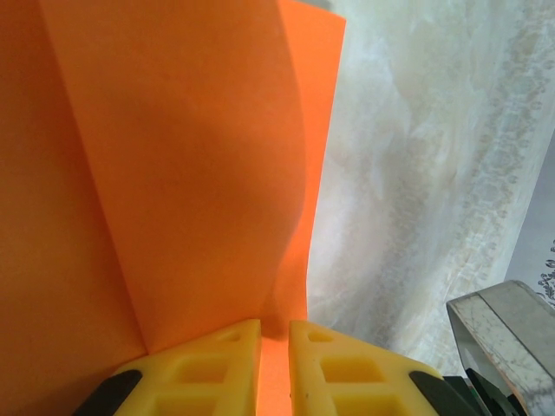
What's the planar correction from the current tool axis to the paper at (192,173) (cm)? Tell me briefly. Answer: Roughly 1.6 cm left and 5.0 cm up.
